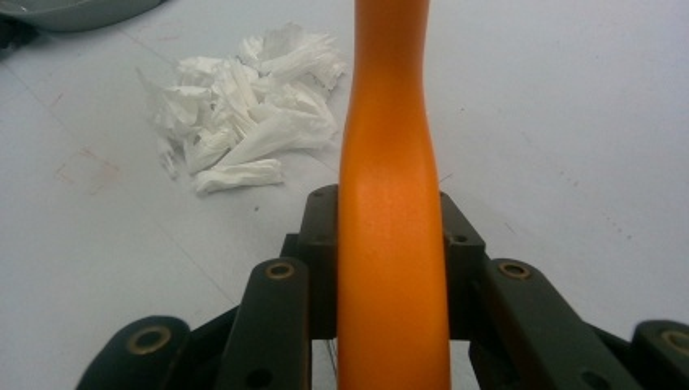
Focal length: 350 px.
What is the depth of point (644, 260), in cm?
16.2
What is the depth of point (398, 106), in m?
0.090
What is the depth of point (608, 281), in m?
0.159
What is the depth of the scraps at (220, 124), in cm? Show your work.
Real size ≈ 12.7 cm
Edges: (158, 145), (335, 86)
Apparent size = √((335 - 158)² + (145 - 86)²) = 187 px
Depth = focal length × real size / apparent size = 350 × 12.7 / 187 = 23.8 cm
